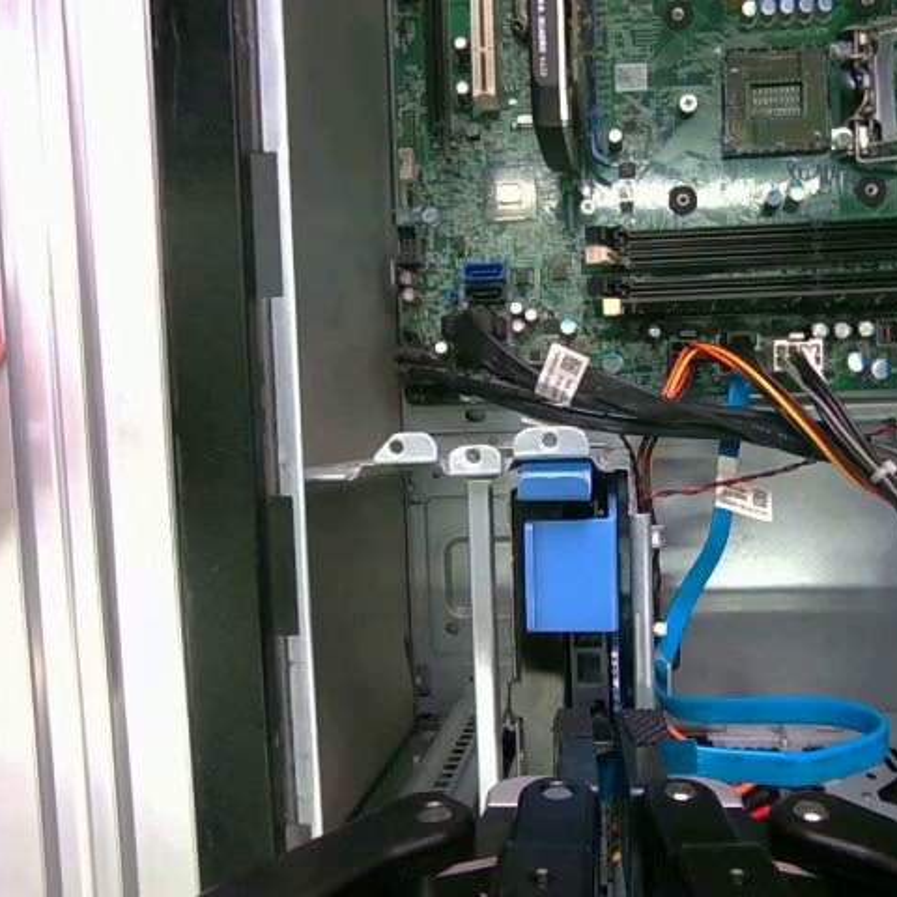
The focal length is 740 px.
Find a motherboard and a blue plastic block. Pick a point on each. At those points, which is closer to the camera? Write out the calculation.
Motherboard: pixel (630, 176), depth ≈ 30.5 cm
Blue plastic block: pixel (572, 580), depth ≈ 17.3 cm
Depths: 17.3 < 30.5
Answer: blue plastic block
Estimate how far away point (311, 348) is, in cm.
20.8
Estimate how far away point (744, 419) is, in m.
0.258
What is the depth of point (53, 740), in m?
0.362
